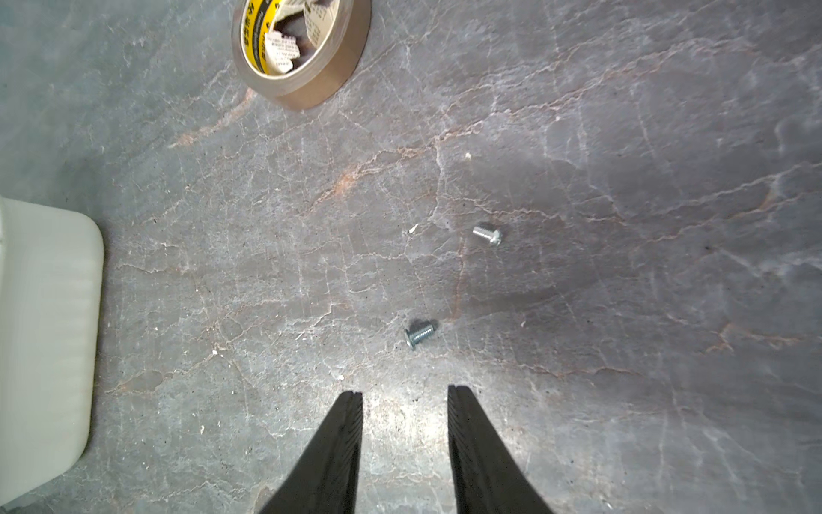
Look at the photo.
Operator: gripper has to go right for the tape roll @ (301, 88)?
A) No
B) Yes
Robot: A
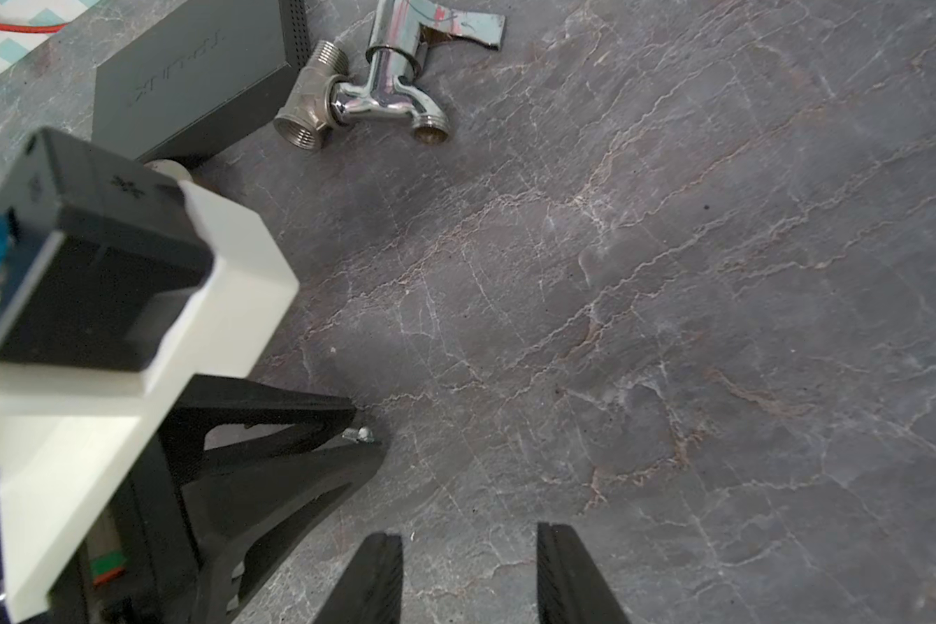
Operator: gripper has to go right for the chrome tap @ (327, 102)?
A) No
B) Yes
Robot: A
